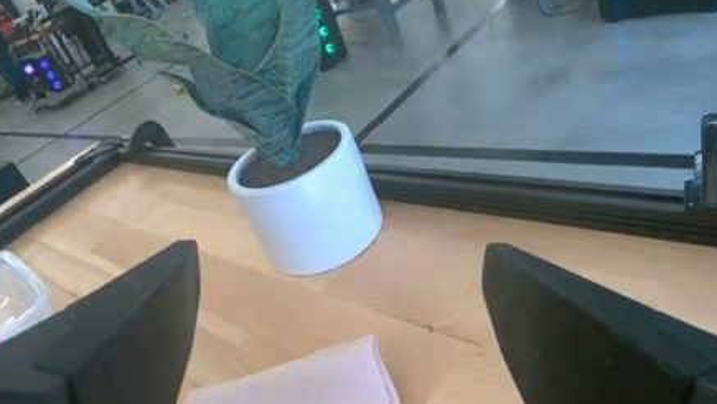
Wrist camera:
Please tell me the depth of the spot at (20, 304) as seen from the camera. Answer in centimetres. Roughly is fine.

Approx. 46 cm.

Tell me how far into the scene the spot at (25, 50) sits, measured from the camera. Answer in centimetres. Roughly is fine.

Approx. 355 cm.

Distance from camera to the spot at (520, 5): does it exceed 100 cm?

Yes.

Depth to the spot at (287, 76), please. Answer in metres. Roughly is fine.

Approx. 0.32 m.

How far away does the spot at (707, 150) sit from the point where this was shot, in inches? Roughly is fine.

Approx. 12 in.

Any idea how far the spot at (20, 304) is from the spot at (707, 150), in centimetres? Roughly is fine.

Approx. 54 cm.

